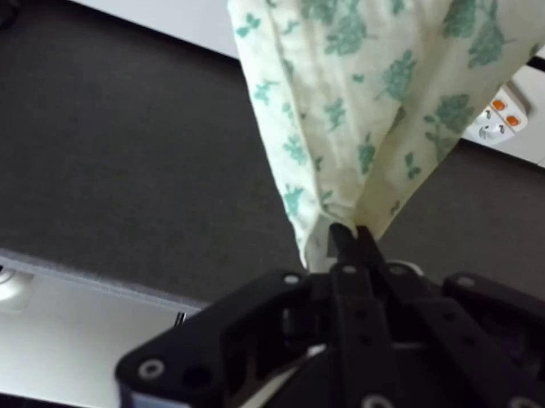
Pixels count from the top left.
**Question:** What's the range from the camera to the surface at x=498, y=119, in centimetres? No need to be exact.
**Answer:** 63

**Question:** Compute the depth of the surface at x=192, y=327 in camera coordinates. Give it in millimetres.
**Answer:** 99

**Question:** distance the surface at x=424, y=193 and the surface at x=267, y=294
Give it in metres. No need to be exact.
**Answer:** 0.59

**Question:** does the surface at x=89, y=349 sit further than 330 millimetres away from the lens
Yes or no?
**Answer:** Yes

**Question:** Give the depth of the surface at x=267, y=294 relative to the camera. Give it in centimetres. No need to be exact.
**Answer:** 11

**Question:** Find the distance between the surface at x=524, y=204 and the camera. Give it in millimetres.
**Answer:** 690

